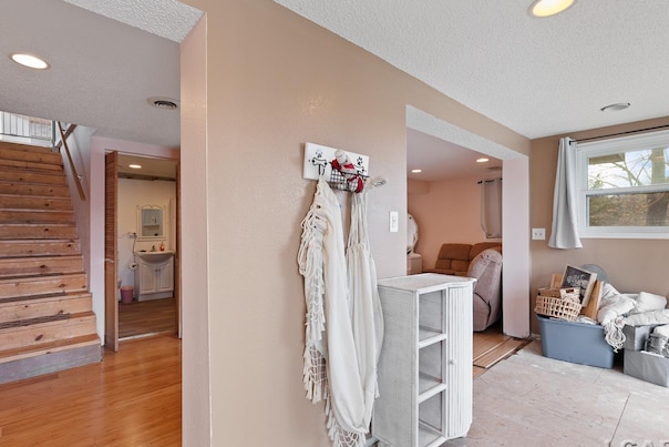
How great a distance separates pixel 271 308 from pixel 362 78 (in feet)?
4.10

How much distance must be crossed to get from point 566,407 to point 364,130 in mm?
2200

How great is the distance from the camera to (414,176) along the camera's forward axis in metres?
6.04

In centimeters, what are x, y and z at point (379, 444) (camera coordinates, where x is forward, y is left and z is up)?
(173, -24, -117)

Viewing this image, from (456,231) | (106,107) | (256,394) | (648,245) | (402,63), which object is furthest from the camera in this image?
(456,231)

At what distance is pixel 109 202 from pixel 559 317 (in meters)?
4.44

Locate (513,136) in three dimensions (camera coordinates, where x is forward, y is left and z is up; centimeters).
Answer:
(328, -175, 84)

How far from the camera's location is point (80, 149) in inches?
145

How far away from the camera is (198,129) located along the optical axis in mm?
1209

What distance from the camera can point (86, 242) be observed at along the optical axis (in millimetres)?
3465

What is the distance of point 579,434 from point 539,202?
2.32m

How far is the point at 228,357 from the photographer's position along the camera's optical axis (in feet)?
3.91

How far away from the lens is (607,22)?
1.57 metres

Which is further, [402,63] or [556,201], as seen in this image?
[556,201]

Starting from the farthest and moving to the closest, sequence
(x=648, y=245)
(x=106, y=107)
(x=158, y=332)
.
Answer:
(x=158, y=332) → (x=648, y=245) → (x=106, y=107)

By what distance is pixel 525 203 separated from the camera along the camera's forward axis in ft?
11.8

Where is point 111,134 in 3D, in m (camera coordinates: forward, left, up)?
(3.21, 2.19, 0.87)

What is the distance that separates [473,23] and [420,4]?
0.31 m

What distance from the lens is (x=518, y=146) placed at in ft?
11.1

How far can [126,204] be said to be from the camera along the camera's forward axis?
5301mm

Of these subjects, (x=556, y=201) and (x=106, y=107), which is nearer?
(x=106, y=107)

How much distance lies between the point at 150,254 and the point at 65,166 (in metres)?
1.71

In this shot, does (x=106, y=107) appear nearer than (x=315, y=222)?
No
